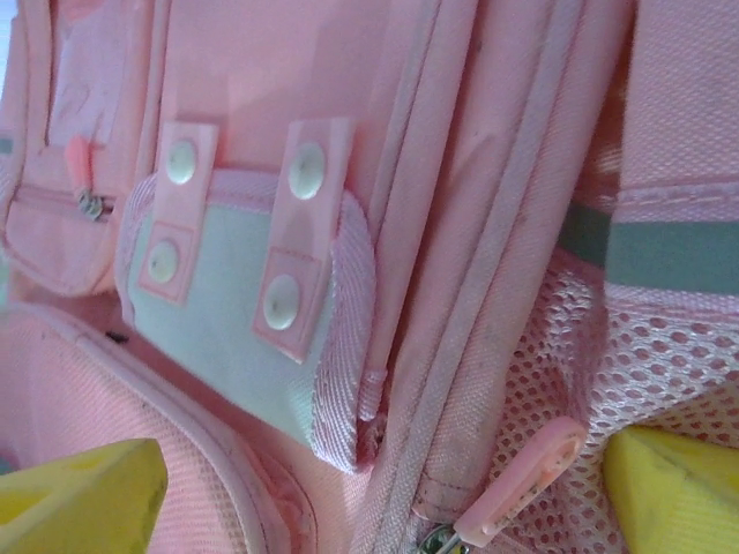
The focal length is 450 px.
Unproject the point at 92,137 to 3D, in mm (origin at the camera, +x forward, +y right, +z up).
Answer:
(190, -119, 60)

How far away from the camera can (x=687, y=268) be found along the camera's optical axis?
0.230 ft

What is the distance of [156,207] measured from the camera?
0.479 ft

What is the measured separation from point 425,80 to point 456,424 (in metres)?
0.07

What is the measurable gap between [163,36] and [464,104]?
12.5 cm

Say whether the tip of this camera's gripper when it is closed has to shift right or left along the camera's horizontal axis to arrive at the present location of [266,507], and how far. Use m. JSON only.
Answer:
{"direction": "left", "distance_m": 0.030}

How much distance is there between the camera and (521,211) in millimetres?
85

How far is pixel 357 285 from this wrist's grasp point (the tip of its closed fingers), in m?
0.04

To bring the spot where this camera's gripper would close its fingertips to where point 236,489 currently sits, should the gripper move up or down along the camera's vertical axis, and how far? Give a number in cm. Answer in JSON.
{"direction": "down", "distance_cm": 2.0}

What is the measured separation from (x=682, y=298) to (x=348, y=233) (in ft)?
0.21

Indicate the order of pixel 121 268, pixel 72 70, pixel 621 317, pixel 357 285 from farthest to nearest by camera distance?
pixel 72 70 > pixel 121 268 > pixel 357 285 > pixel 621 317

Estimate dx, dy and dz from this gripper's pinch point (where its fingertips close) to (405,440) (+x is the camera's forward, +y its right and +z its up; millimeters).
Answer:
(0, 5, 3)

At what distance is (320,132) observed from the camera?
104mm

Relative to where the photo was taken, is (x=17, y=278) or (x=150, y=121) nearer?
(x=150, y=121)

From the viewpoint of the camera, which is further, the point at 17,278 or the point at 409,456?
the point at 17,278

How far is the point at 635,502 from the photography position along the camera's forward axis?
0.08 m

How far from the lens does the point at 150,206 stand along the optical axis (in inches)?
5.96

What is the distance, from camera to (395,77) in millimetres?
99

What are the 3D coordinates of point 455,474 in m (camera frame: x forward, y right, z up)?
(0.090, 0.017, -0.040)

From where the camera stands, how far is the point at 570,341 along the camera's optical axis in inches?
3.63

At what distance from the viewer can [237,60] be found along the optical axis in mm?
135

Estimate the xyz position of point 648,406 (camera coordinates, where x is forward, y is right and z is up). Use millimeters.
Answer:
(77, 48, -22)

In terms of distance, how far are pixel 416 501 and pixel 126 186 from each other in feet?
0.51

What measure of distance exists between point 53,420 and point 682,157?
232mm

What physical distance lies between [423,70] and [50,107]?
8.44 inches

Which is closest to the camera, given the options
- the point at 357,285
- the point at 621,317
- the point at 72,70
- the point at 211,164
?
the point at 621,317

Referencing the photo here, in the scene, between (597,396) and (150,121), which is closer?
(597,396)
